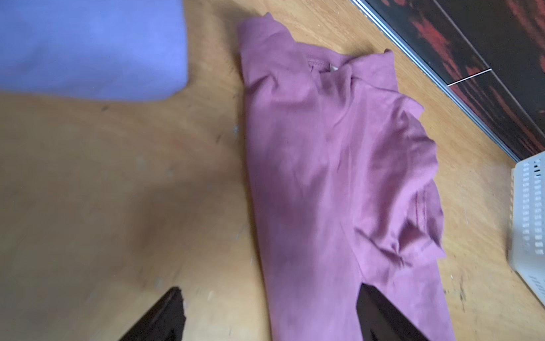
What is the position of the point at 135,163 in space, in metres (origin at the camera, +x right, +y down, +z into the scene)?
(-0.075, -0.003, 0.119)

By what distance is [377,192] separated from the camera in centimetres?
20.5

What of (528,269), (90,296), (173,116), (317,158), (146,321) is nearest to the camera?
(146,321)

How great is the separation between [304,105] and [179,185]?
3.85 inches

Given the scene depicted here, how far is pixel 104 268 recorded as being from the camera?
0.345ft

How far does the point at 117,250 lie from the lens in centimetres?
10.9

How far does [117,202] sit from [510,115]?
0.577 meters

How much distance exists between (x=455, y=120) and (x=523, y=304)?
28.2cm

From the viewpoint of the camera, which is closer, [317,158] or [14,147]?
[14,147]

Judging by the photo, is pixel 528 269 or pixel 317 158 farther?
pixel 528 269

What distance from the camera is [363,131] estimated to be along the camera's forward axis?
21.0 cm

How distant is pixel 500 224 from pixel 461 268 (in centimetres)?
15.4

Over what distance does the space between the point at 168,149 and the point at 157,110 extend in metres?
0.023

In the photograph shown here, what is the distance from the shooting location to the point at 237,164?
0.149m

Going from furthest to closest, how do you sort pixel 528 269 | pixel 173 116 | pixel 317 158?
pixel 528 269
pixel 317 158
pixel 173 116

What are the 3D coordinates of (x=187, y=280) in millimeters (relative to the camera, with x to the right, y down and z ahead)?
(-47, 57, 123)

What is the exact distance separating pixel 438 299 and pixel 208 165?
246 mm

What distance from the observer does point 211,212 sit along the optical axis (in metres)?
0.136

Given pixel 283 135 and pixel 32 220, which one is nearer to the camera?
pixel 32 220

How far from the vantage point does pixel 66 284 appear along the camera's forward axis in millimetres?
97

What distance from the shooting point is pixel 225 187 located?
0.467 feet

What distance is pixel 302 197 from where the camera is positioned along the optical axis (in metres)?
0.145

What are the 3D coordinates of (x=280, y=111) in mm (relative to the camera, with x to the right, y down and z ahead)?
(6, -37, 151)
